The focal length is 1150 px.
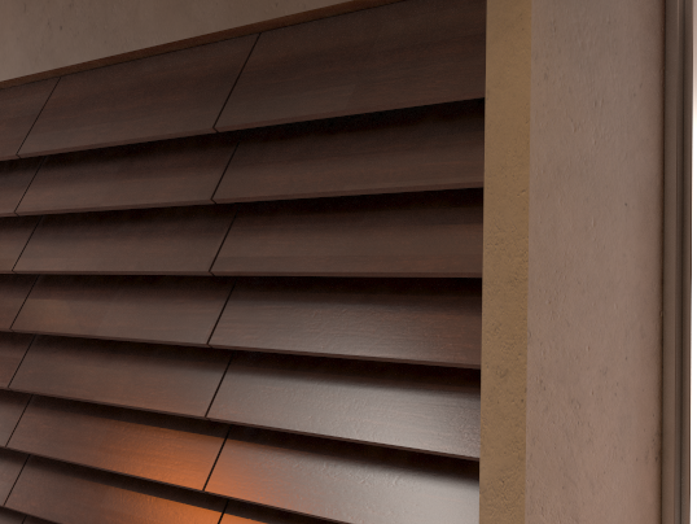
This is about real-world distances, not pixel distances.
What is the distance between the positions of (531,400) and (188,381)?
1.23m

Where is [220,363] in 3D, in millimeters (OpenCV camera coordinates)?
(-342, 273, 3067)

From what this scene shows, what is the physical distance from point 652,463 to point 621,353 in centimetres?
26

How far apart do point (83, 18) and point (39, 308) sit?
0.93 metres

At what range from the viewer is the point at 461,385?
2.54m

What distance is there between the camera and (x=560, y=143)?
2221 mm

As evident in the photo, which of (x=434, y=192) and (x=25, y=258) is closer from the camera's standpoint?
(x=434, y=192)

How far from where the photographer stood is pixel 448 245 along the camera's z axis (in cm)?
252

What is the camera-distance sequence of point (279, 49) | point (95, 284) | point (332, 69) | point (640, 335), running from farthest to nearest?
1. point (95, 284)
2. point (279, 49)
3. point (332, 69)
4. point (640, 335)

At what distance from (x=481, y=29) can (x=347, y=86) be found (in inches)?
14.2

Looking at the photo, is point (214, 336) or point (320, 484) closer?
point (320, 484)

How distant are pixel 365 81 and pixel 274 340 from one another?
2.20 feet

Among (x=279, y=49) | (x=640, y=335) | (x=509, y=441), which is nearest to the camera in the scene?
(x=509, y=441)

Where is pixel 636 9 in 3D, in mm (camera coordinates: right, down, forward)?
(594, -523, 2437)

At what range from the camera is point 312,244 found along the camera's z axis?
9.18 feet

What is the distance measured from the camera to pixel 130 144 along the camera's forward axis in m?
3.44

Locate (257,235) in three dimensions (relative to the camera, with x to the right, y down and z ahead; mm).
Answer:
(-236, -69, 2957)

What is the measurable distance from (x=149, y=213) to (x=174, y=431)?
641mm

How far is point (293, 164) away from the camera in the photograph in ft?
9.40

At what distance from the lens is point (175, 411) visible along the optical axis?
307cm

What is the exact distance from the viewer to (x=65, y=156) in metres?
3.66

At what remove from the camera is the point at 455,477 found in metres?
2.53

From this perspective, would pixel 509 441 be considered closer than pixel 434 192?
Yes
